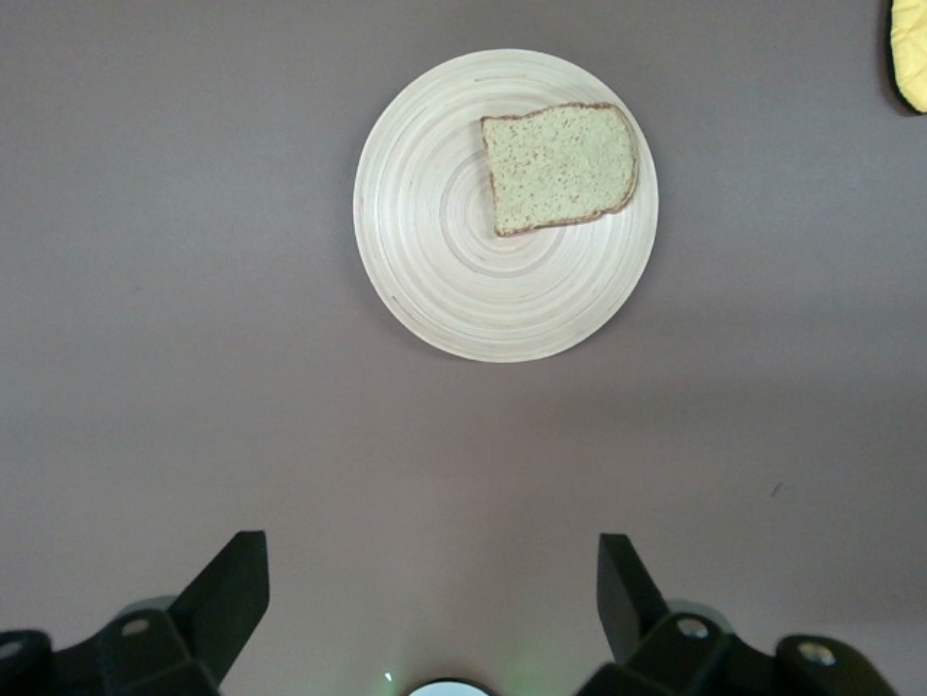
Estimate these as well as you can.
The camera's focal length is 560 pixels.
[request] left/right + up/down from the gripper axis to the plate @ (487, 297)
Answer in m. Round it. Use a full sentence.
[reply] To center the plate @ (487, 297) on the tool axis, the gripper moves 0.03 m to the right and 0.08 m up.
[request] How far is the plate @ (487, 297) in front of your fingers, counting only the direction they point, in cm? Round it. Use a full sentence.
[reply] In the pointing direction, the distance still to close between the jaws and the plate @ (487, 297) is 44 cm.
